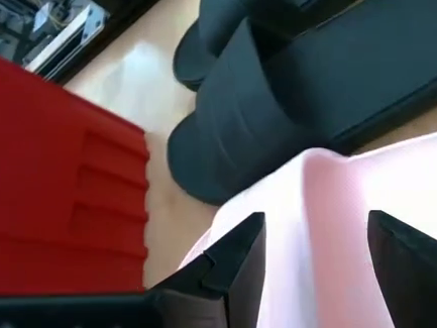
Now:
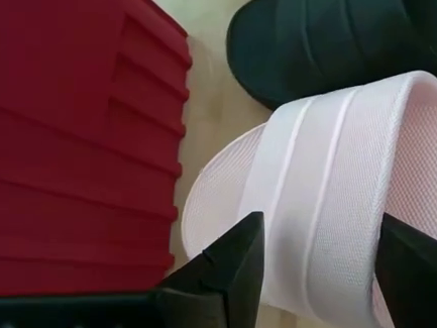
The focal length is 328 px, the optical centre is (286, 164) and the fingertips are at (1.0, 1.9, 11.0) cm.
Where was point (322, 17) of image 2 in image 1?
[229, 128]
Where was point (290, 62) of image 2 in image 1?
[216, 165]
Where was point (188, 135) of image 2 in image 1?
[151, 220]
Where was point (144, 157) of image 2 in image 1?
[111, 247]
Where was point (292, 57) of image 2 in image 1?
[216, 161]
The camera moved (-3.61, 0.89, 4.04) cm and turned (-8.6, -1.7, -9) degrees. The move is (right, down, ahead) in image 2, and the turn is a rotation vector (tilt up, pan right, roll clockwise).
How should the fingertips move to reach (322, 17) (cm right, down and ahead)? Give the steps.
Same point in image 1: (229, 128)
Lens distortion: small
Corrected for the turn = (229, 128) rotated by (8.6, 1.7, 9) degrees = (248, 69)
Shift in x = 248 − 322 = -74 px
Pixels from centre = 248 − 286 = -38 px
Depth = (focal length × move right − pixels from centre × move ahead) / shift = (328 × (-3.61) − (-38) × 4.04) / (-74) = (-1184.08 − (-153.52)) / (-74) = -1030.56 / (-74) = 13.9 cm
Right of the camera = (x − centre x) × depth / focal length = (322 − 286) × 13.9 / 328 = 1.5 cm
Down from the camera = (y − centre y) × depth / focal length = (17 − 164) × 13.9 / 328 = -6.2 cm
Offset = (right, down, depth) − fingertips = (1.5, -6.2, 13.9) − (1.0, 1.9, 11.0) = (0.5, -8.1, 2.9) cm
Between the fingers? no
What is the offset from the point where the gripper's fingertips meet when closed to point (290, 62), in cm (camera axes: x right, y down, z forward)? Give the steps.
Same point in image 1: (216, 165)
Lens distortion: small
Corrected for the turn = (216, 165) rotated by (8.6, 1.7, 9) degrees = (230, 105)
Shift in x = 230 − 290 = -60 px
Pixels from centre = 230 − 286 = -56 px
Depth = (focal length × move right − pixels from centre × move ahead) / shift = (328 × (-3.61) − (-56) × 4.04) / (-60) = (-1184.08 − (-226.24)) / (-60) = -957.84 / (-60) = 16.0 cm
Right of the camera = (x − centre x) × depth / focal length = (290 − 286) × 16.0 / 328 = 0.2 cm
Down from the camera = (y − centre y) × depth / focal length = (62 − 164) × 16.0 / 328 = -5.0 cm
Offset = (right, down, depth) − fingertips = (0.2, -5.0, 16.0) − (1.0, 1.9, 11.0) = (-0.8, -6.9, 5.0) cm
Between the fingers? no
